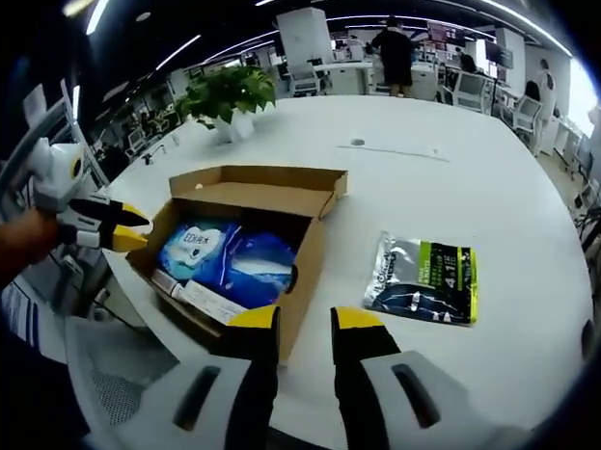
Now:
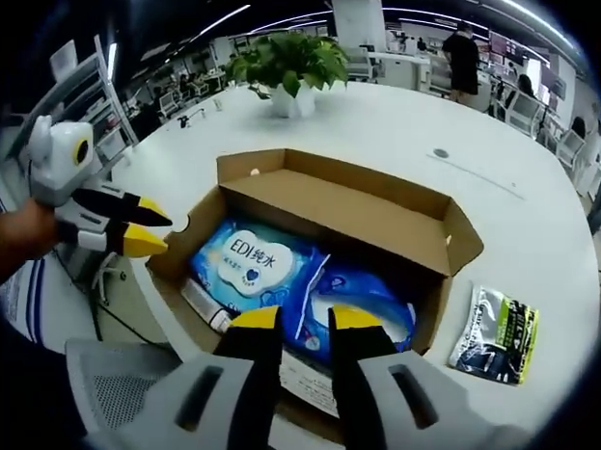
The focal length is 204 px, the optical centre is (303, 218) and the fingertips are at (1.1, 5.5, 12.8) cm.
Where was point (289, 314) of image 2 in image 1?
[216, 270]
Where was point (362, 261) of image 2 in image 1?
[265, 227]
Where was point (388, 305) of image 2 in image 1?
[280, 253]
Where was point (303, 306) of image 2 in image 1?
[223, 263]
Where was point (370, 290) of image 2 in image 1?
[270, 245]
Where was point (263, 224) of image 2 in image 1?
[204, 218]
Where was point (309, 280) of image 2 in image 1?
[228, 245]
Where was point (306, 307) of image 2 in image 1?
[225, 263]
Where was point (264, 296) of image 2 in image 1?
[203, 264]
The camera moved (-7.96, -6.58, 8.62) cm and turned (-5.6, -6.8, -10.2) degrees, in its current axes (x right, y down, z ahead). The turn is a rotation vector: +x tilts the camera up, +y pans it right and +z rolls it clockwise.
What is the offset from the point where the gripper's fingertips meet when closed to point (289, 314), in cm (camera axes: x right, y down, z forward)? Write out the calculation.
Same point in image 1: (216, 270)
Lens distortion: small
Corrected for the turn = (216, 270) rotated by (5.6, 6.8, 10.2) degrees = (239, 234)
Parallax in y = 234 - 314 = -80 px
Pixels from centre = 234 - 218 = 16 px
Depth = (focal length * move down - pixels from centre * move ahead) / parallax = (204 * (-6.58) - 16 * 8.62) / (-80) = (-1342.32 - 137.92) / (-80) = -1480.24 / (-80) = 18.5 cm
Right of the camera ~ -1.4 cm
Down from the camera ~ 9.6 cm
From the fingertips = (right, down, depth) - fingertips = (-1.4, 9.6, 18.5) - (1.1, 5.5, 12.8) = (-2.5, 4.1, 5.7) cm
If I closed now, would that point be between the fingertips? no
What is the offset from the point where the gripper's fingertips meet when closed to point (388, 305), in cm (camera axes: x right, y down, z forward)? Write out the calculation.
Same point in image 1: (280, 253)
Lens distortion: too large to triangulate
Depth by eye ~ 16.0 cm
Right of the camera ~ 7.6 cm
Down from the camera ~ 8.0 cm
From the fingertips = (right, down, depth) - fingertips = (7.6, 8.0, 16.0) - (1.1, 5.5, 12.8) = (6.5, 2.5, 3.2) cm
If I closed now, would that point be between the fingertips? no
